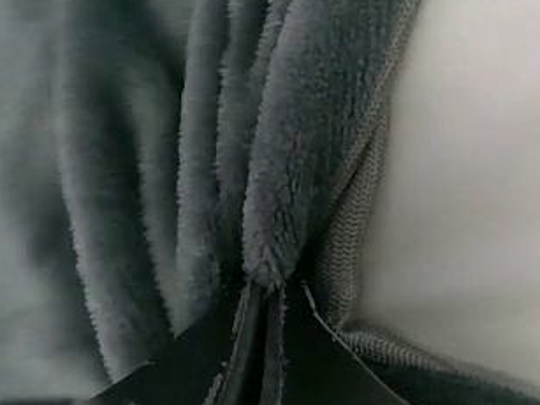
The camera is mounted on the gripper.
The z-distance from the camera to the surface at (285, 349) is 9.5 centimeters.
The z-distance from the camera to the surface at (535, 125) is 14.2 centimeters.
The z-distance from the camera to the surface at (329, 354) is 9.3 centimeters.
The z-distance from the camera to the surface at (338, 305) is 15.3 centimeters.
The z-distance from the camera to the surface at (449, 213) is 15.0 centimeters.
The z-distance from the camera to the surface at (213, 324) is 10.5 centimeters.
